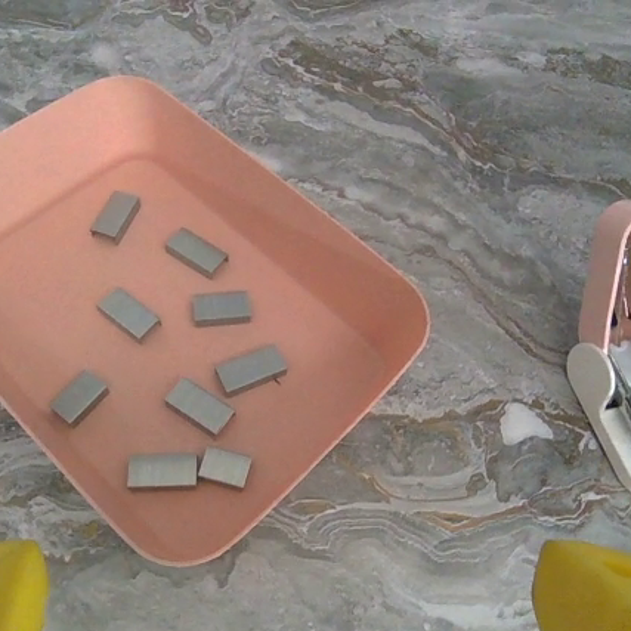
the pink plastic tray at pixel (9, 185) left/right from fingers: left: 120 millimetres
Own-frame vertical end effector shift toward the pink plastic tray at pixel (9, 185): up
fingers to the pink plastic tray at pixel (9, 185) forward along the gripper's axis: 183 millimetres
